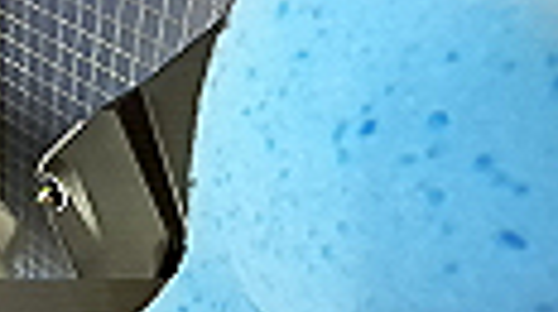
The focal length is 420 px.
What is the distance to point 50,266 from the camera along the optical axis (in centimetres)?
126.8

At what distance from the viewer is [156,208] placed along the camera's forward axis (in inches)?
21.46

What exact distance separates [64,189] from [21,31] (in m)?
0.58

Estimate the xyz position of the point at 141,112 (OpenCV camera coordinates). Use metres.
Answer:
(-0.178, -0.055, 0.573)

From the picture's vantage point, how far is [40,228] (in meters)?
1.24

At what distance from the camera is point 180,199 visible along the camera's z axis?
1.828 feet

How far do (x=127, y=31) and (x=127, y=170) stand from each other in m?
0.42

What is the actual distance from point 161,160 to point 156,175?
0.02m

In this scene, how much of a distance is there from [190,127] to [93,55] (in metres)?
0.51

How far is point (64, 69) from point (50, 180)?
443 millimetres

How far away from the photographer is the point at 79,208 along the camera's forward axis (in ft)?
2.07

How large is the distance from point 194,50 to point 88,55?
1.701 feet

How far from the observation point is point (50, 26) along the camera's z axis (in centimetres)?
97.4

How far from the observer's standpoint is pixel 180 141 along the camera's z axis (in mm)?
554

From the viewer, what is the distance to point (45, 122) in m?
1.08

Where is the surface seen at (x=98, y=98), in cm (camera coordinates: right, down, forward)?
(-39.1, -12.4, 96.7)

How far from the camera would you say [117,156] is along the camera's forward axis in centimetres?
56.7

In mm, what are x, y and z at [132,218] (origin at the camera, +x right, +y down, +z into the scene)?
(-194, 84, 573)
